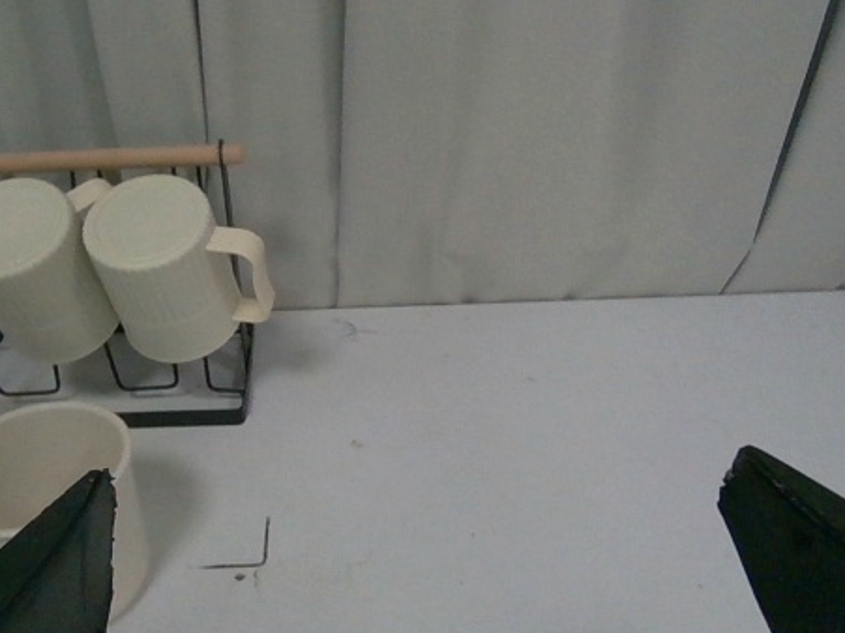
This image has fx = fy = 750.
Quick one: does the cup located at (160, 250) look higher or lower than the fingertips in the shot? Higher.
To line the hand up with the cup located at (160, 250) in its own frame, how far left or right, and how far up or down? 10 cm to the left, 11 cm down.
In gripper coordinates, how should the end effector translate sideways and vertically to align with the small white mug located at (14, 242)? 18 cm to the left, 10 cm down.
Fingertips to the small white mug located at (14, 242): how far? 36 cm.
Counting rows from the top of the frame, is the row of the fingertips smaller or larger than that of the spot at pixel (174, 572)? Smaller.
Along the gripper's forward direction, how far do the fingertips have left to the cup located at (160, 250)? 29 cm.
